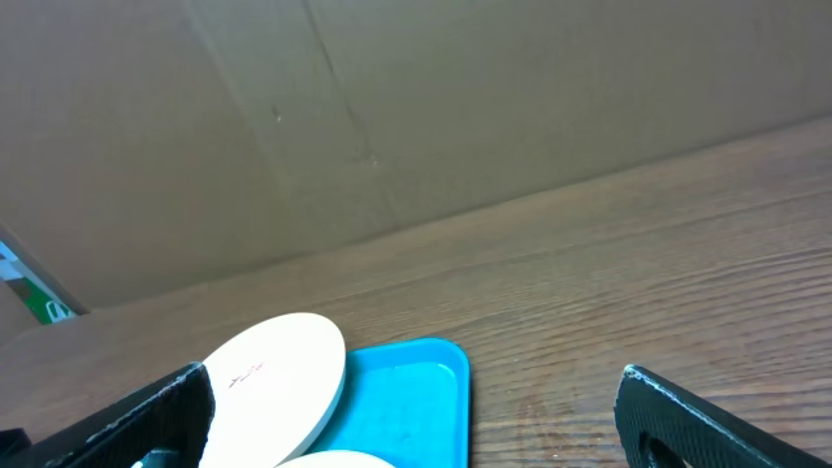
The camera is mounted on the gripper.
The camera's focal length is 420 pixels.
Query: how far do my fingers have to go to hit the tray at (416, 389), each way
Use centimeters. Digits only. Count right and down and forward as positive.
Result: (+0.2, +19.2, +19.2)
